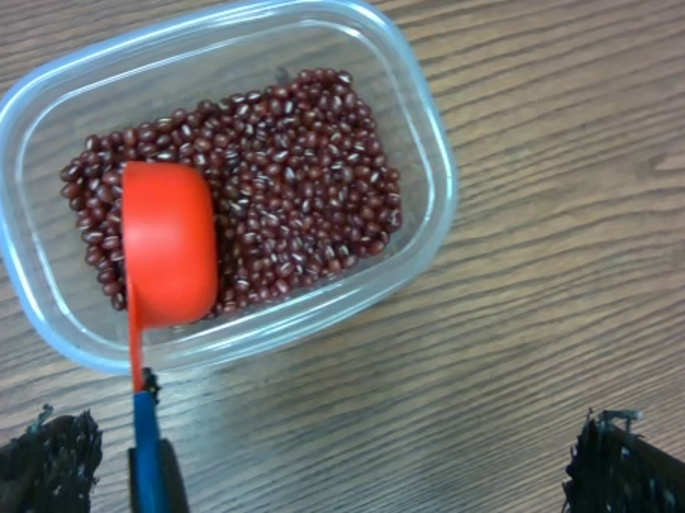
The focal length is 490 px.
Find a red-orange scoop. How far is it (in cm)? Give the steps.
Location: (166, 212)
Opposite edges: (126, 277), (215, 271)
Size in the image = √((215 - 126)² + (277 - 271)²) = 89 px
Real size ≈ 2.9 cm
Distance = focal length × real size / size in the image = 490 × 2.9 / 89 = 16.0 cm
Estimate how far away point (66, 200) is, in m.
0.197
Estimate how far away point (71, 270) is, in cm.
18.3
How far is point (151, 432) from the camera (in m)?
0.125
